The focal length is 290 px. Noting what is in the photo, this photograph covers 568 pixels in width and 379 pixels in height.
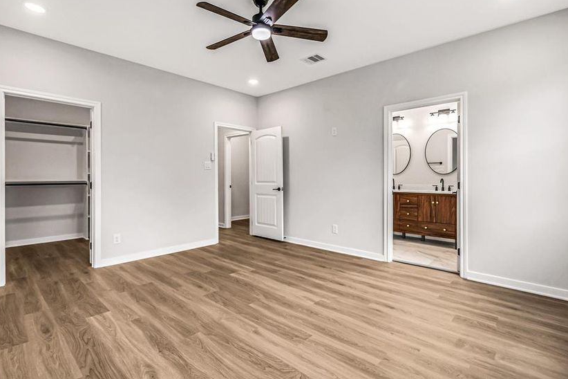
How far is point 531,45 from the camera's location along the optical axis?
9.53ft

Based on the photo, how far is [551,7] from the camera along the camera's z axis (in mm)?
2710

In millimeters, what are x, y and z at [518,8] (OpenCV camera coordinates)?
(2170, -1673, 2708)

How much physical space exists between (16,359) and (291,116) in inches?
174

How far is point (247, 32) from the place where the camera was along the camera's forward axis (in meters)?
2.58

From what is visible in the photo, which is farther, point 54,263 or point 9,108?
point 9,108

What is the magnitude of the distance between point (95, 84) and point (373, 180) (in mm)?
3838

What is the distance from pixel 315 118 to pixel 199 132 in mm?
1904

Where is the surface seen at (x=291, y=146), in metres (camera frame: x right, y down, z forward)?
(0.12, -0.75, 5.09)

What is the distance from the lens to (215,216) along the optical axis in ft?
16.3

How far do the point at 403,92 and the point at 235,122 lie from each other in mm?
2867

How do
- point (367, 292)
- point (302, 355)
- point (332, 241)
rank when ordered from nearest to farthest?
point (302, 355)
point (367, 292)
point (332, 241)

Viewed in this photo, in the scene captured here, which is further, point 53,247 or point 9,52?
point 53,247

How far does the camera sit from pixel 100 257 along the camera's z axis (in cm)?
365

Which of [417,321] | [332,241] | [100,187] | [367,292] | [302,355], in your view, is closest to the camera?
[302,355]

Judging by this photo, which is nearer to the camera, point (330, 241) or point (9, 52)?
point (9, 52)

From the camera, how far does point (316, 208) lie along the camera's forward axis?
186 inches

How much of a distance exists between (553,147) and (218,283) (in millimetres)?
3604

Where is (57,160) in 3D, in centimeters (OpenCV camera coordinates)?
(-425, -54, 532)

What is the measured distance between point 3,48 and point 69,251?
2.94 meters

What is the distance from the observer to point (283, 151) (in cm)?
521

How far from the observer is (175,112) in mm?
4375

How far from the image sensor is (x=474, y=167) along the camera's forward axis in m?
3.24
